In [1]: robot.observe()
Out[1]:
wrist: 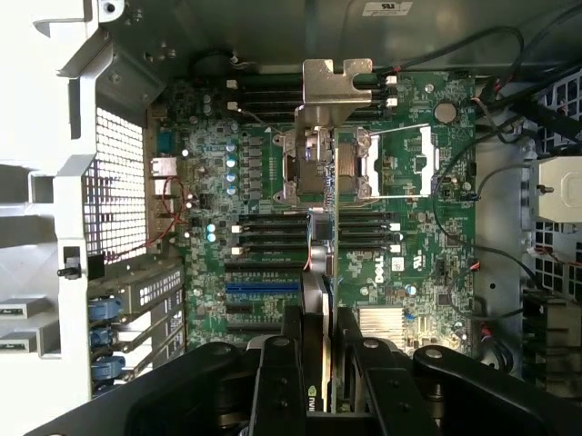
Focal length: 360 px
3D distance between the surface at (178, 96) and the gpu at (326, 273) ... 274 mm
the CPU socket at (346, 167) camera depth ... 341 mm
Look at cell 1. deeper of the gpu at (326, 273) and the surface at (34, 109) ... the surface at (34, 109)
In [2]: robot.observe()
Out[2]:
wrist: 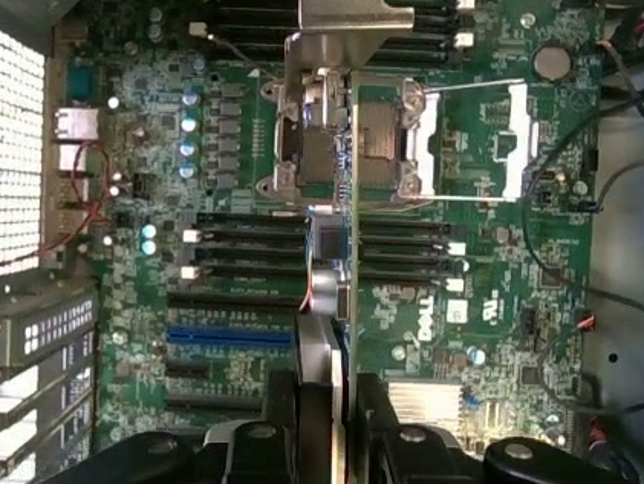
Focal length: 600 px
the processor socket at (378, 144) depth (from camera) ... 345 mm
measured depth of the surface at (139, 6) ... 338 mm
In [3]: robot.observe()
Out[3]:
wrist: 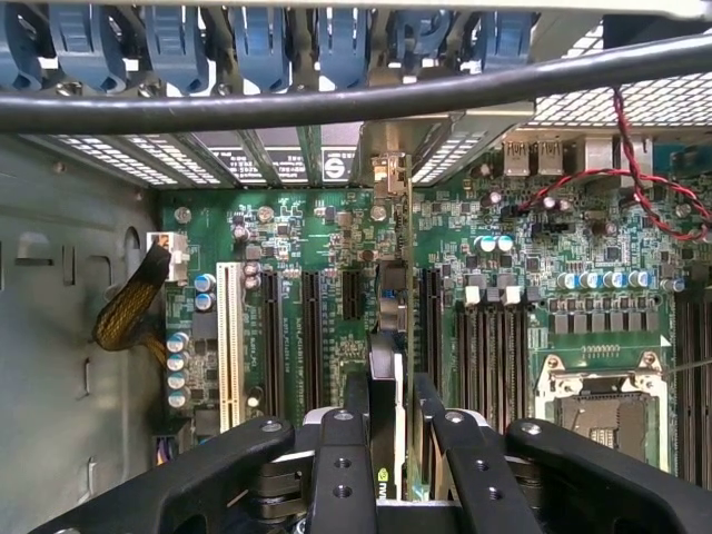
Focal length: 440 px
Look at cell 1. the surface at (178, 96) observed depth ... 347 mm
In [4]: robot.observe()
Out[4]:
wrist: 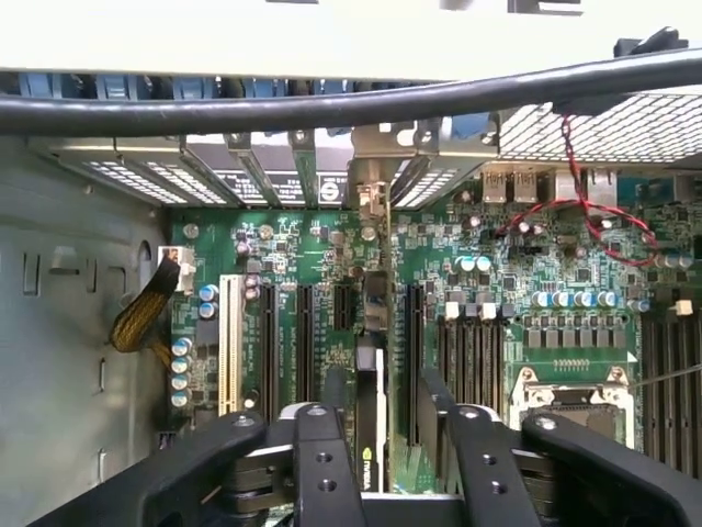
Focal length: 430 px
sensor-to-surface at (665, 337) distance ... 253 mm
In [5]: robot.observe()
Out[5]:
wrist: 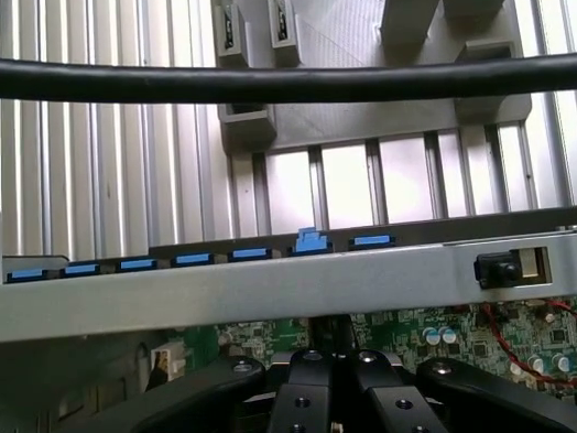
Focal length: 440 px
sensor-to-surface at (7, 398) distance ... 160 mm
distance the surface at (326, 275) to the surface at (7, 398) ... 131 mm
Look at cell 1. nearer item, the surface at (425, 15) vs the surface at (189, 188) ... the surface at (425, 15)
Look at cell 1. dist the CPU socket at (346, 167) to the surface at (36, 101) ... 335 mm
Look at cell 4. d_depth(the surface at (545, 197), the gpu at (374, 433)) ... 67 mm
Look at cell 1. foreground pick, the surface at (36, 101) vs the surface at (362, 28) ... the surface at (362, 28)
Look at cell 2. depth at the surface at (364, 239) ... 347 mm
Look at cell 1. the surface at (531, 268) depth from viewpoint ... 347 mm
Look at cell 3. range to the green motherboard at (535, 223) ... 234 mm
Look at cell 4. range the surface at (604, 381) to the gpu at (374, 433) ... 161 mm
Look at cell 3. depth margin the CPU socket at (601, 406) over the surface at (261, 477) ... 139 mm
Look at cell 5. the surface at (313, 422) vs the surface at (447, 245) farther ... the surface at (447, 245)
